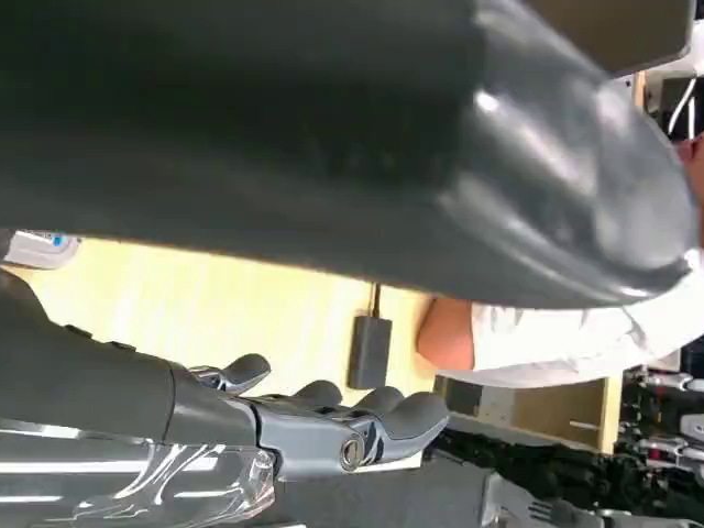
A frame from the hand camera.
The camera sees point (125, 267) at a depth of 25.2 centimetres.
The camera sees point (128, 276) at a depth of 25.4 centimetres.
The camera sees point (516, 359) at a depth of 55.4 centimetres.
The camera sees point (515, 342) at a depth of 53.6 centimetres.
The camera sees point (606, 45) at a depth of 29.3 centimetres.
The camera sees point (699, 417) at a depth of 326.1 centimetres.
